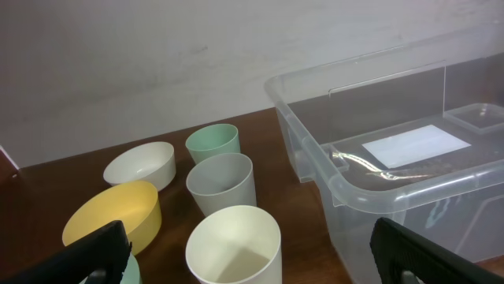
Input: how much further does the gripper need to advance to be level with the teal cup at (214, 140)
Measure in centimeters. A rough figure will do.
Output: 29 cm.
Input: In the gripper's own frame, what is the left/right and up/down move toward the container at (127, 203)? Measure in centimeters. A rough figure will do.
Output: Left: 19 cm; down: 18 cm.
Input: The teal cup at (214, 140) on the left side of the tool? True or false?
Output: True.
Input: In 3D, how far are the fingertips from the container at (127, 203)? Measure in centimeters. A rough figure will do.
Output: 35 cm.
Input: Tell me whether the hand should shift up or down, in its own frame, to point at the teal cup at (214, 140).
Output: Down.
